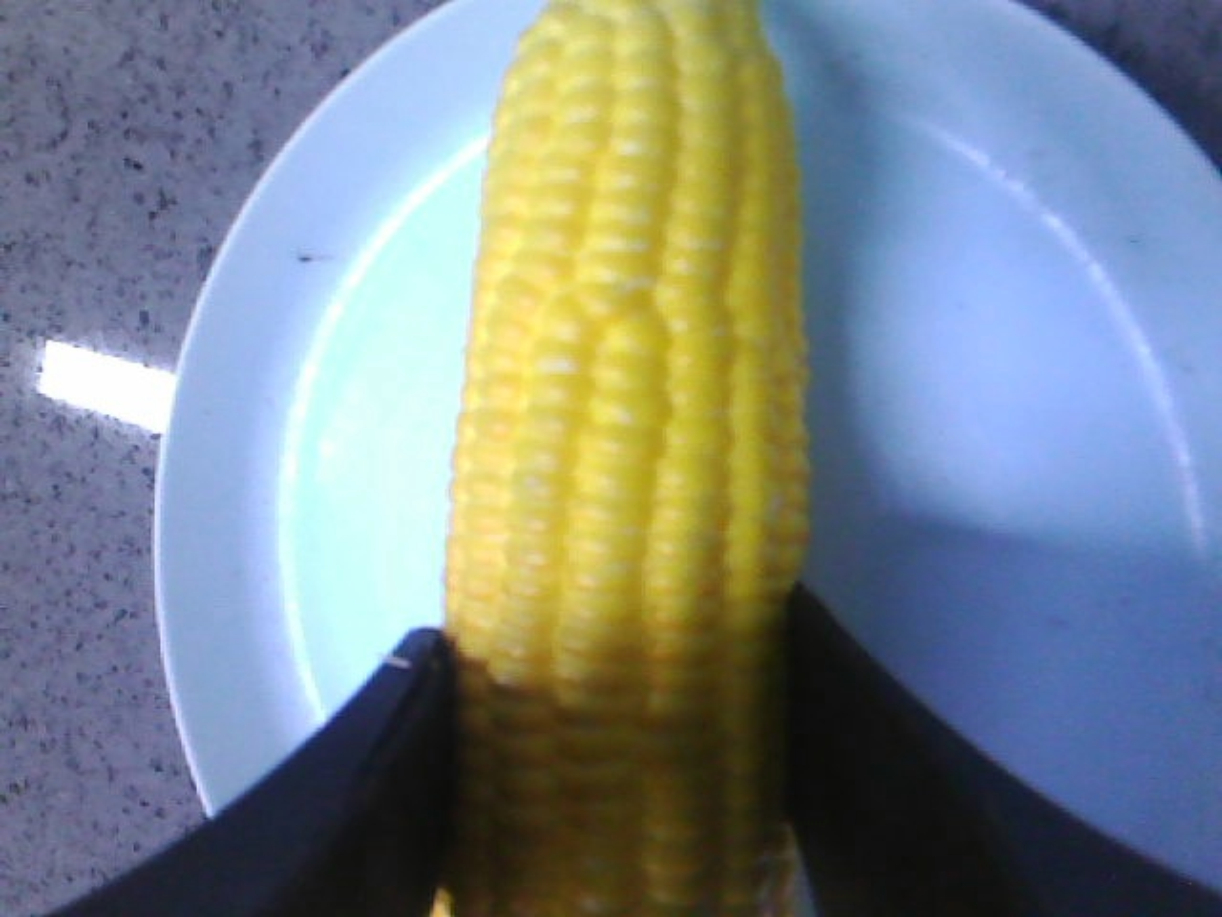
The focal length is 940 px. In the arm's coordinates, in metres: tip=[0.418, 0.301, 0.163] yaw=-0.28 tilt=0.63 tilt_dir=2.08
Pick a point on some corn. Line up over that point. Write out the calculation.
Corn: at (631, 440)
Spot straight below the gripper: (629, 694)
Gap right in the picture ≈ 0.009 m
Gap up in the picture ≈ 0.030 m
Picture right, in the arm's axes = (cos(yaw), sin(yaw)) = (cos(-0.28), sin(-0.28)) = (0.961, -0.276)
Picture up, in the arm's axes = (-sin(yaw), cos(yaw)) = (0.276, 0.961)
Move = gap right · picture right + gap up · picture up = 0.009 · (0.961, -0.276) + 0.030 · (0.276, 0.961) = (0.017, 0.026) m
Target = tip + move = (0.418, 0.301) + (0.017, 0.026) = (0.435, 0.327) m
Length of the move = √(0.017² + 0.026²) = 0.031 m
Lined up already (within 0.02 m)? 0.031 ≥ 0.02, so no
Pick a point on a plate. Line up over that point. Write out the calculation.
Plate: at (993, 344)
Spot straight below the gripper: (629, 694)
Gap right in the picture ≈ 0.040 m
Gap up in the picture ≈ 0.044 m
Picture right, in the arm's axes = (cos(yaw), sin(yaw)) = (cos(-0.28), sin(-0.28)) = (0.961, -0.276)
Picture up, in the arm's axes = (-sin(yaw), cos(yaw)) = (0.276, 0.961)
Move = gap right · picture right + gap up · picture up = 0.040 · (0.961, -0.276) + 0.044 · (0.276, 0.961) = (0.051, 0.031) m
Target = tip + move = (0.418, 0.301) + (0.051, 0.031) = (0.469, 0.332) m
Length of the move = √(0.051² + 0.031²) = 0.060 m
Lined up already (within 0.02 m)? 0.060 ≥ 0.02, so no
